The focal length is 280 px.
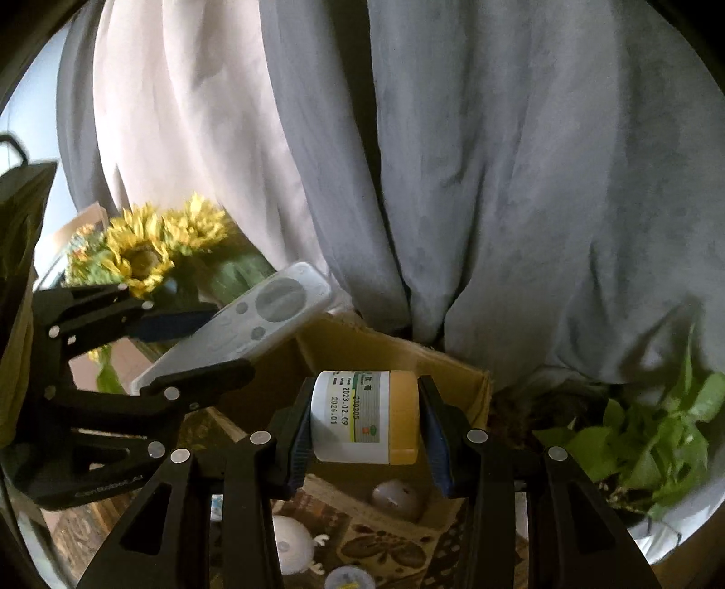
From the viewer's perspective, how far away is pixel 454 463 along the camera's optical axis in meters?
0.07

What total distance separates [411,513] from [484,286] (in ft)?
0.77

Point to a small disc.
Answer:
(349,580)

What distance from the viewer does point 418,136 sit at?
174 millimetres

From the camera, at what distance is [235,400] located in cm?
26.6

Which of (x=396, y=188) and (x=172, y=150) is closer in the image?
(x=396, y=188)

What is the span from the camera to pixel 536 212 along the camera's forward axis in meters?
0.14

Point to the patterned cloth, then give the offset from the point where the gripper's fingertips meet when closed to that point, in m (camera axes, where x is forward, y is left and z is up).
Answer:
(376,548), offset (0.092, -0.009, -0.222)

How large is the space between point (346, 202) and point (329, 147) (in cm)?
5.0

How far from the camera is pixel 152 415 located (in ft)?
0.26

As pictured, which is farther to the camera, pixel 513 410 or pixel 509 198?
pixel 513 410

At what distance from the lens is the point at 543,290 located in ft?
0.58

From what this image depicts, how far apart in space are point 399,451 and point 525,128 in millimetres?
184

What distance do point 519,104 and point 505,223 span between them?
0.10m

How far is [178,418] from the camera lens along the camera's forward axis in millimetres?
89

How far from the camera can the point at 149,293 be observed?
0.22 m

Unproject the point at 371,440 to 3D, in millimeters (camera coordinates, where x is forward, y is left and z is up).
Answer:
(92, -1, -46)

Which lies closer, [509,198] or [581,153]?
[581,153]

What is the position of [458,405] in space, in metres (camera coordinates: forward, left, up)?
(0.269, -0.095, -0.098)
